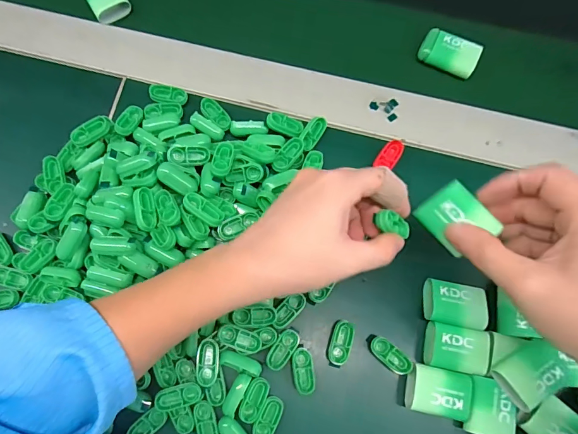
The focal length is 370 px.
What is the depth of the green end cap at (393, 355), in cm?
29.0
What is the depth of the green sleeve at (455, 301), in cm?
29.1
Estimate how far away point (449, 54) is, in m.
0.334
